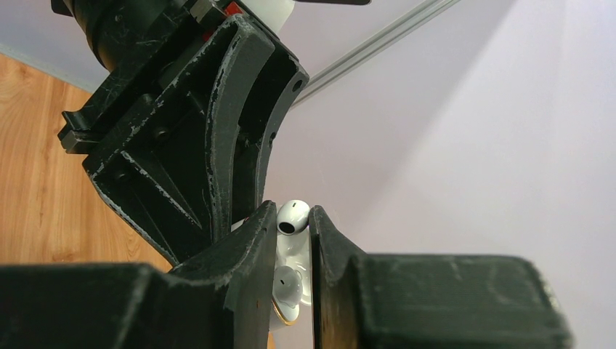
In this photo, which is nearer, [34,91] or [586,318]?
[586,318]

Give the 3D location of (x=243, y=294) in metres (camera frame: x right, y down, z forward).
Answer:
(-0.012, 0.024, 0.061)

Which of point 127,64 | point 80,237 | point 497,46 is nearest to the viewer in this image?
point 127,64

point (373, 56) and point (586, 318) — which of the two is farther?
point (373, 56)

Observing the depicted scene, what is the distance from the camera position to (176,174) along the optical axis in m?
0.140

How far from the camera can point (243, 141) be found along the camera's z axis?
0.533ft

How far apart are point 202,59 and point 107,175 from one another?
0.223ft

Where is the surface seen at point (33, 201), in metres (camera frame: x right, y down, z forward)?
(-0.373, 0.039, 0.424)

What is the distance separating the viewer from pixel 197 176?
13.7cm

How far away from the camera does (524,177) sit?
543mm

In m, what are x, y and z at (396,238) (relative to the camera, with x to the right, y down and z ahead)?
(0.185, 0.131, 0.623)

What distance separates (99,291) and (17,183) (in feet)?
1.757

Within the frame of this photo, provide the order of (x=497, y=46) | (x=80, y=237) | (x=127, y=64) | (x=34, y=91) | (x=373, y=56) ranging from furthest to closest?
(x=373, y=56) > (x=497, y=46) > (x=34, y=91) > (x=80, y=237) > (x=127, y=64)

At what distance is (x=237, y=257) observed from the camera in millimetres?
84

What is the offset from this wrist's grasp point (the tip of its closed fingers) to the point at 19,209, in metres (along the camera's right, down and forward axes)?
(-0.370, 0.031, 0.258)

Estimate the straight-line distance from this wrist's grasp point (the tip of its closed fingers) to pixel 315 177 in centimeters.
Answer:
61.2

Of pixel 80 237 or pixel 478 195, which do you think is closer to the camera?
pixel 80 237

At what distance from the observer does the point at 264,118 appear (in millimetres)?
161

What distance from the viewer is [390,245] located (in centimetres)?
62.6

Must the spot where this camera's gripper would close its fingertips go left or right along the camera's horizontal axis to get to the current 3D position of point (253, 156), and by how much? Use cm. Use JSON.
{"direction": "left", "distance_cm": 2.0}

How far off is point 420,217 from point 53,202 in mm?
616

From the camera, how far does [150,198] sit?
5.57 inches

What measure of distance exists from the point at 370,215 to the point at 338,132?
22.2 centimetres

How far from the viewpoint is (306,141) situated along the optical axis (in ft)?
2.643

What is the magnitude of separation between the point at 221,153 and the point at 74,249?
44.2 centimetres

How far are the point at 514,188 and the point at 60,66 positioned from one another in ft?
2.851

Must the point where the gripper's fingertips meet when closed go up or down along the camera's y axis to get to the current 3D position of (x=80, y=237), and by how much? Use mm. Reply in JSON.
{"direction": "down", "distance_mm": 77}
